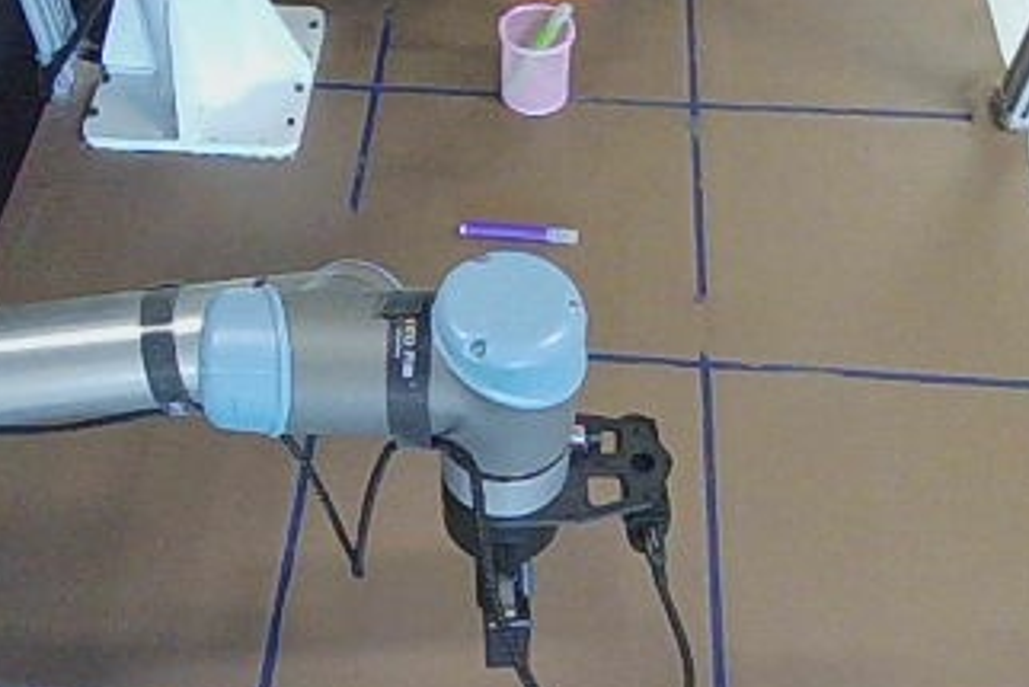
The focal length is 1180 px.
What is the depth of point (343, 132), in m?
1.439
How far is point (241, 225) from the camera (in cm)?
135.0
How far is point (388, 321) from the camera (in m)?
0.586
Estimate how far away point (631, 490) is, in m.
0.685
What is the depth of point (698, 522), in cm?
113.2
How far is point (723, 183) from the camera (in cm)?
139.4
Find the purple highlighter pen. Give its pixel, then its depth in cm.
(551, 234), 133.5 cm
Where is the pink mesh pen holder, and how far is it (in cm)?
(535, 55), 138.2 cm
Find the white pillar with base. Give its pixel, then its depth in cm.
(199, 59), 138.3 cm
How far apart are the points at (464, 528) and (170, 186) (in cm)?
83.3
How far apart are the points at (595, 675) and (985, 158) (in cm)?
81.6
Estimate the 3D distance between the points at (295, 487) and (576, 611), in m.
0.299
